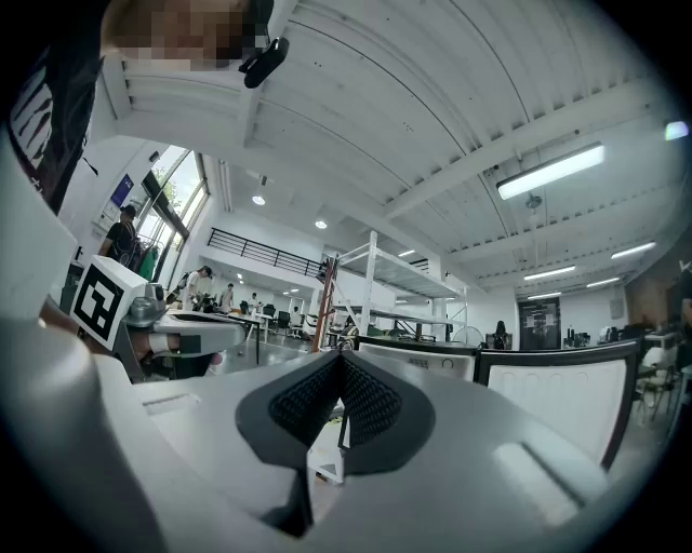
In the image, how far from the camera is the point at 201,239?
196.19 inches

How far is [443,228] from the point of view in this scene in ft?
7.93

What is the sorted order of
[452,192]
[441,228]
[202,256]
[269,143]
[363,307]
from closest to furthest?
[363,307]
[269,143]
[452,192]
[441,228]
[202,256]

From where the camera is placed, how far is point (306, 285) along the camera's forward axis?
6135mm

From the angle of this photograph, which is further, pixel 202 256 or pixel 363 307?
pixel 202 256

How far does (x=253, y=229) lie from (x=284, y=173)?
5777 millimetres

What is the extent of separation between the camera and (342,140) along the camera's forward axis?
1362 millimetres

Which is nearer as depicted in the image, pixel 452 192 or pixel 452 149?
pixel 452 149

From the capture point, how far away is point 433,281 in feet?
5.52

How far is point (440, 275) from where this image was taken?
8.872 ft

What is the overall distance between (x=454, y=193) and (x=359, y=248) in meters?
1.50

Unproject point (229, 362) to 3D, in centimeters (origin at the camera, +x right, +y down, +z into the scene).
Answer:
(-184.4, 144.9, 210.4)

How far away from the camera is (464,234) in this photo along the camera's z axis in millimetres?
2437

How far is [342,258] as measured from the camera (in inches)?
64.57

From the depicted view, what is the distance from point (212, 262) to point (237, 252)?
1.11 meters

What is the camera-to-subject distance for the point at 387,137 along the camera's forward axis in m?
1.25

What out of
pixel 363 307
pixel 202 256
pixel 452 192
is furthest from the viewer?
pixel 202 256

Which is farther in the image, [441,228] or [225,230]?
[225,230]

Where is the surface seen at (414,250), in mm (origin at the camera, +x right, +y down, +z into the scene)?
(1232, -393, 2737)

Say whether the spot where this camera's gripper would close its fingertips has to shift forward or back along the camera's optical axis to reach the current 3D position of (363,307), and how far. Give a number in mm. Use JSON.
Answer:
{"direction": "forward", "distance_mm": 982}

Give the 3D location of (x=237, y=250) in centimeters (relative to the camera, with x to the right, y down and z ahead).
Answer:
(-434.2, -89.9, 588.3)

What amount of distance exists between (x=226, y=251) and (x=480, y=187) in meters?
7.56

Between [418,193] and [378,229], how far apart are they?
78.6 cm

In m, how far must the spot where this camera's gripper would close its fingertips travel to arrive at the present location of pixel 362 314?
1.00

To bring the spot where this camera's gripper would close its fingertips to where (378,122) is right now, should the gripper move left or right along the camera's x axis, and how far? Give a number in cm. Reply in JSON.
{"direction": "right", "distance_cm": 30.8}

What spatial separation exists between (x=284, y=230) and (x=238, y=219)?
2.10m

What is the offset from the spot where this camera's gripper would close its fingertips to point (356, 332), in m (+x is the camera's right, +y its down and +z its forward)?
(0.097, 0.419, 1.131)
